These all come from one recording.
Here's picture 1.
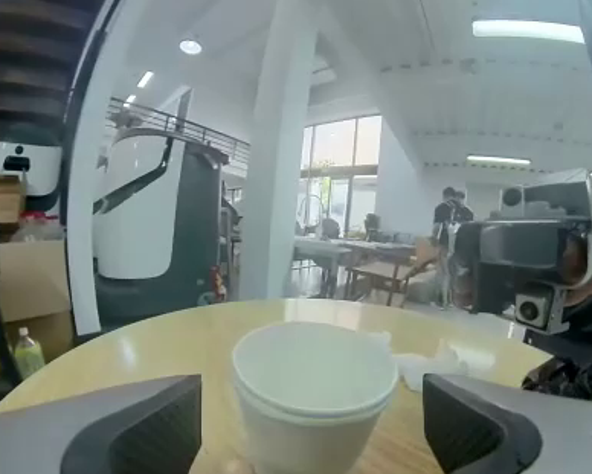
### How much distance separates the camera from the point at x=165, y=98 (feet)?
Its depth is about 19.3 feet.

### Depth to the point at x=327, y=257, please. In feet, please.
I'd say 4.3 feet.

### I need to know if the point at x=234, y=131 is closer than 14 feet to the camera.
No.

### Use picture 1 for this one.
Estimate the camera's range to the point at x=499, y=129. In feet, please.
9.2 feet, roughly.

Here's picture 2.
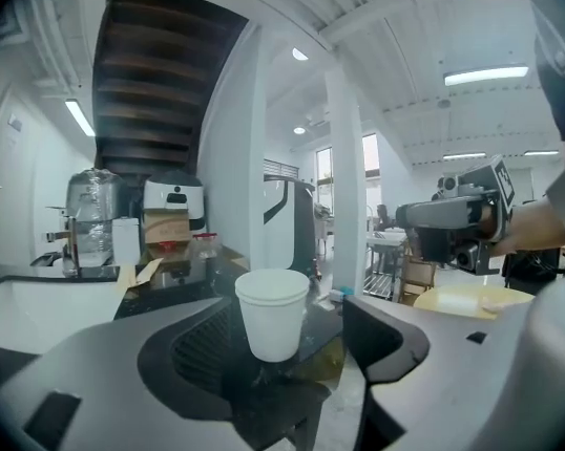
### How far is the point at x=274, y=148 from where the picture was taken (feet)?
It's 24.1 feet away.

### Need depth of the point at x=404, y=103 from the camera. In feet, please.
The depth is 5.9 feet.

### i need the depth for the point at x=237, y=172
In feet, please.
It's roughly 3.2 feet from the lens.

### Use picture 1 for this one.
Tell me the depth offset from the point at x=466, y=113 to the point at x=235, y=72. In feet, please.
I'd say 10.0 feet.

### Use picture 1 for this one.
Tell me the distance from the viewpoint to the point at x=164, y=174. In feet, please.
Its depth is about 3.8 feet.

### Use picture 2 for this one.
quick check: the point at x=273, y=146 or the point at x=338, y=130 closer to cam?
The point at x=338, y=130 is nearer.

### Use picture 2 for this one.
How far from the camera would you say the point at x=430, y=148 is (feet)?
Around 10.1 feet.

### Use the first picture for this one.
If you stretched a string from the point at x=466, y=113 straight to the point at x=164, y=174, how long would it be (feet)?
It comes to 12.9 feet.

